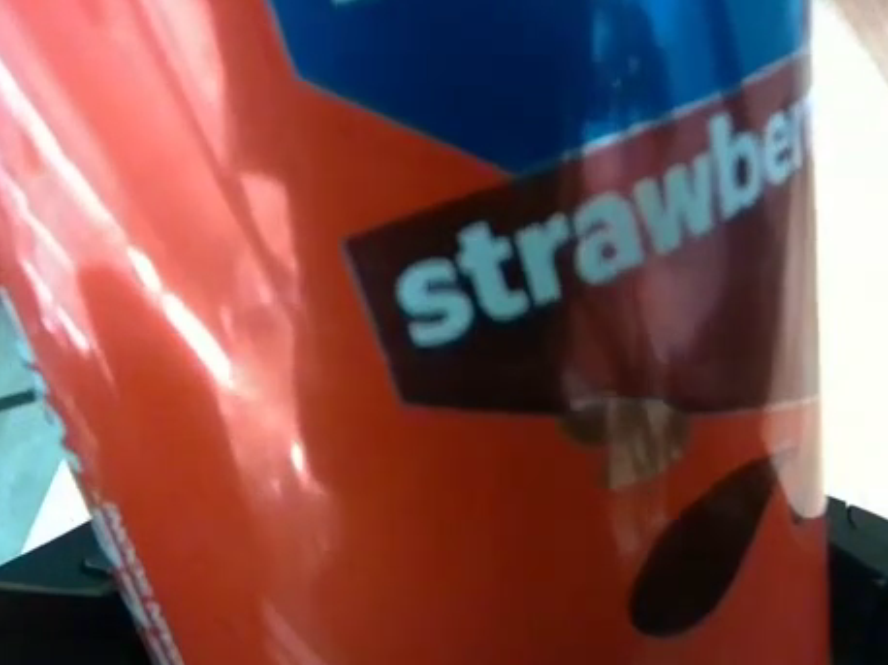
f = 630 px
how do i move the hand so it points straight at the can at pixel (363, 342), left/right and up/down
[mm] Format: JSON Positive means right and up.
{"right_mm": -13, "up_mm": 39}
